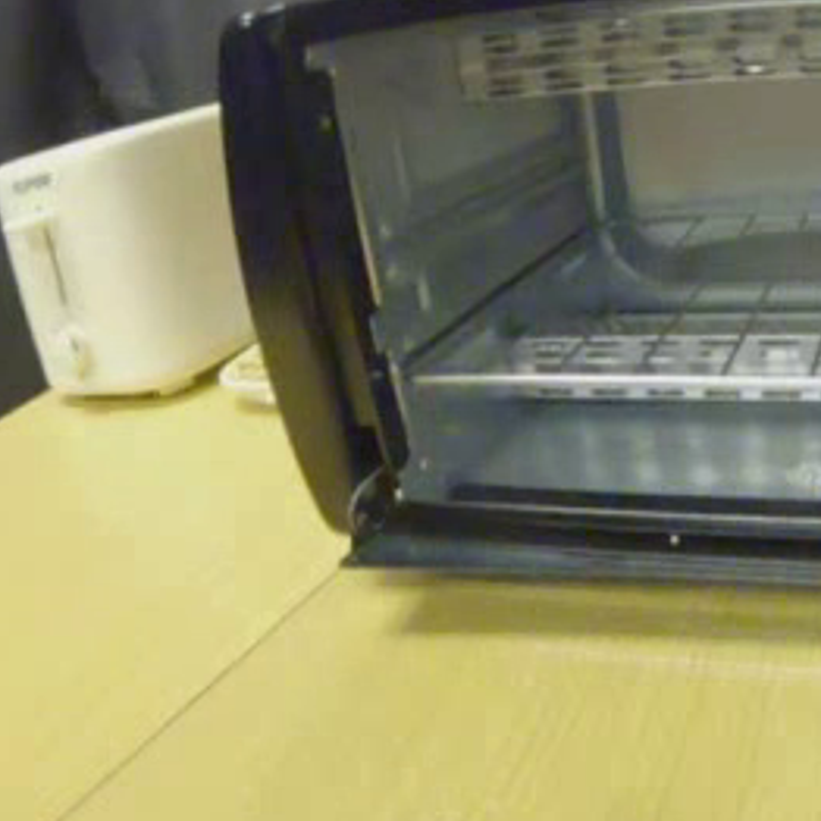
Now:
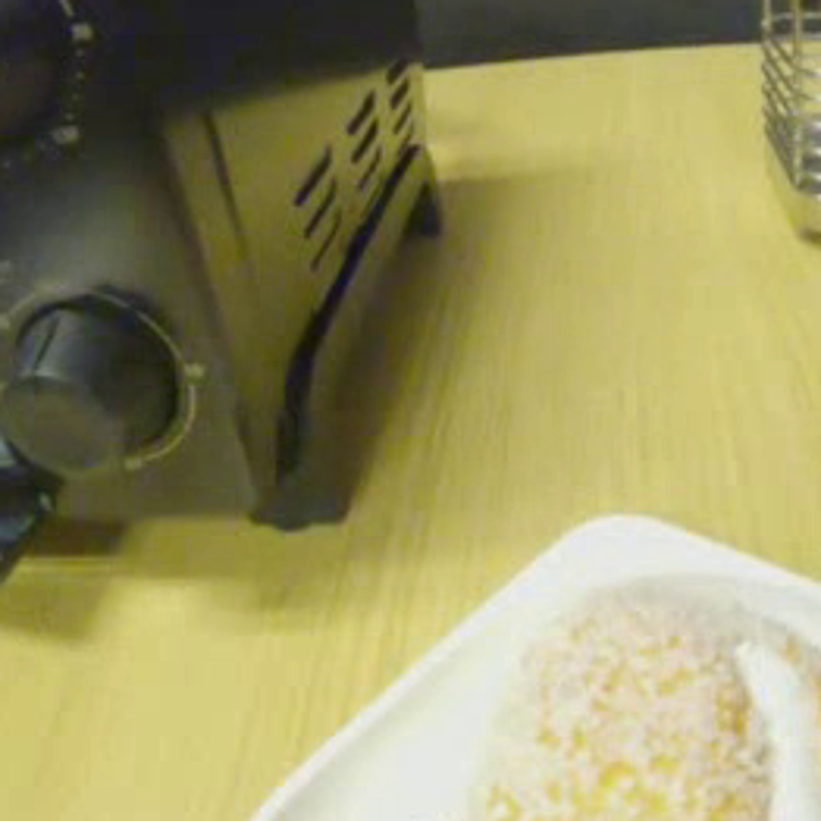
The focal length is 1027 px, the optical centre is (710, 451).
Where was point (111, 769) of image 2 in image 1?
out of view
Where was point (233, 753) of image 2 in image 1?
out of view
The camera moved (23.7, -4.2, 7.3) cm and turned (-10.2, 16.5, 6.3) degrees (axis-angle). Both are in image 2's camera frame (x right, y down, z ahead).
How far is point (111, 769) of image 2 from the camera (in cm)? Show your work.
Match in image 1: out of view, so can't triangulate
Depth by eye ≈ 17.9 cm
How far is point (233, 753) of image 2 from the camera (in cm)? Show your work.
Match in image 1: out of view, so can't triangulate
Depth by eye ≈ 18.5 cm
